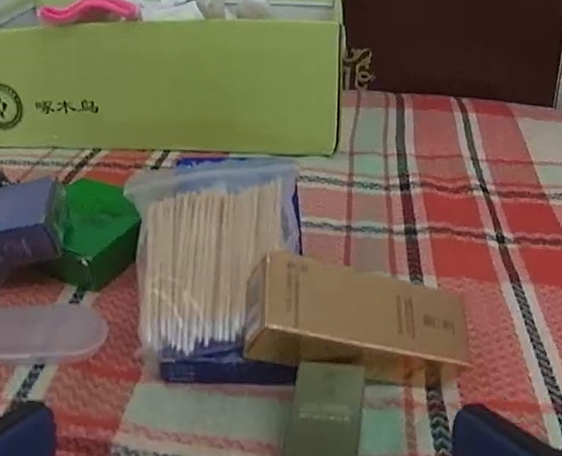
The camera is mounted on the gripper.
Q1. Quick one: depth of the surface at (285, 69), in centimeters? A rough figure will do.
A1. 37

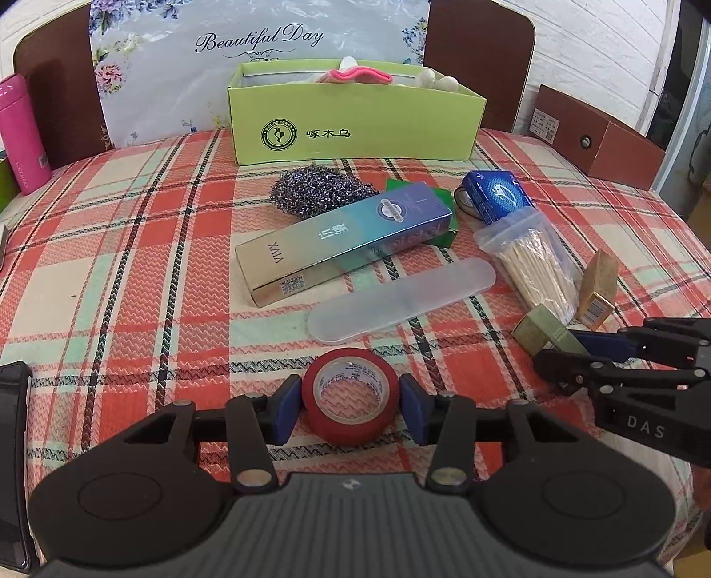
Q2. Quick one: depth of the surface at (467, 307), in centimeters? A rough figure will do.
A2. 22

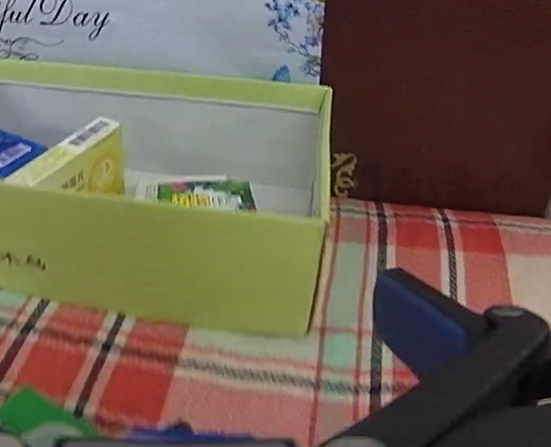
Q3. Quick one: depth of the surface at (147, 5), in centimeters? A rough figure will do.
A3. 42

